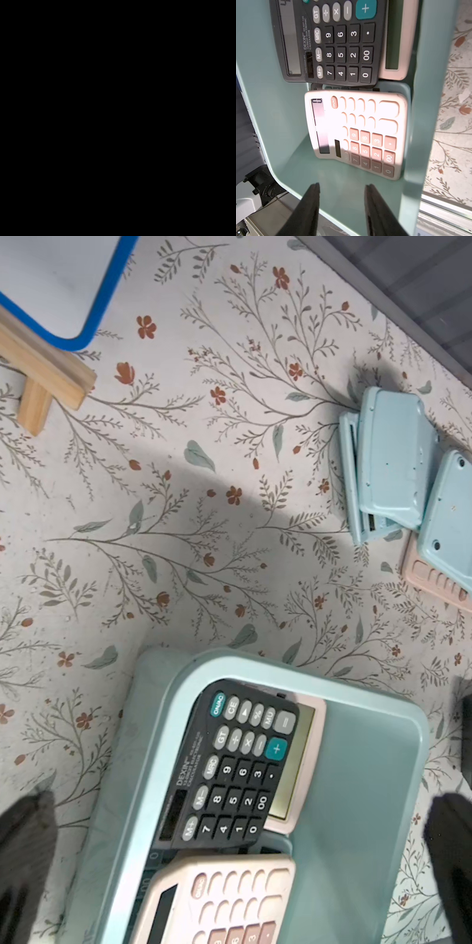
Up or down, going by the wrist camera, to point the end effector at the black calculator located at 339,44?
up
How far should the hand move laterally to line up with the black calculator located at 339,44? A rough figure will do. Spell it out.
left: six millimetres
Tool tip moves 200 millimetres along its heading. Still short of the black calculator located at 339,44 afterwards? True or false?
false
